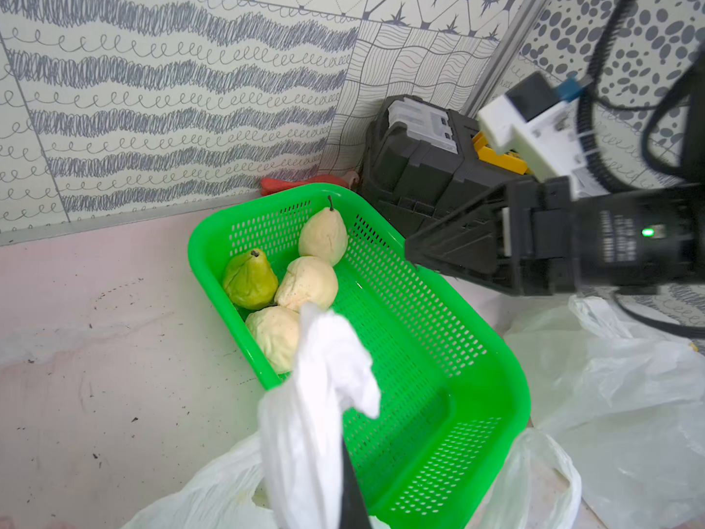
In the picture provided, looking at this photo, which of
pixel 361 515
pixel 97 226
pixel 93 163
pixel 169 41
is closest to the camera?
pixel 361 515

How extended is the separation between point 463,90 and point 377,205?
1.389 feet

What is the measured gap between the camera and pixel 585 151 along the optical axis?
235mm

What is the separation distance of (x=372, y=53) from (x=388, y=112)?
0.090 meters

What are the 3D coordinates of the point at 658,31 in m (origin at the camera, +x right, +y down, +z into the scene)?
(0.476, -0.342, 0.556)

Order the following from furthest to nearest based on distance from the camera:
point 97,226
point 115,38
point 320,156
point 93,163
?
point 320,156 > point 97,226 > point 93,163 > point 115,38

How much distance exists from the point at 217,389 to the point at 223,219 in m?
0.181

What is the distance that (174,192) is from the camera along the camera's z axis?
0.489 metres

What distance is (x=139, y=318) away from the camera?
36.7 centimetres

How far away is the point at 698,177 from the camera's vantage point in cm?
18.9

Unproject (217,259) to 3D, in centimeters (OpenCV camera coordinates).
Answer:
(-16.4, -0.6, 38.3)

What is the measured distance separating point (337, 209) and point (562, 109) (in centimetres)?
31.2

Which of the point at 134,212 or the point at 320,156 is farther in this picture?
the point at 320,156

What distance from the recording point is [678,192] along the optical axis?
202mm

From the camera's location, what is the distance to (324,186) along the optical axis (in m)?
0.479

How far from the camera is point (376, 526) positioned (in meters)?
0.257

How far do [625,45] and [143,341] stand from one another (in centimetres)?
84.4

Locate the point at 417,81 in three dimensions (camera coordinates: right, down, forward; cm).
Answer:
(12.1, -32.6, 63.6)

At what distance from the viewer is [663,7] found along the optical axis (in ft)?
1.790

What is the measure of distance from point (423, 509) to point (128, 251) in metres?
0.438

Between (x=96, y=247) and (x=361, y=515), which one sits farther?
(x=96, y=247)

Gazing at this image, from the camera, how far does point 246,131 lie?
1.602 feet

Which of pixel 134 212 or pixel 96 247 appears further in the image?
pixel 134 212
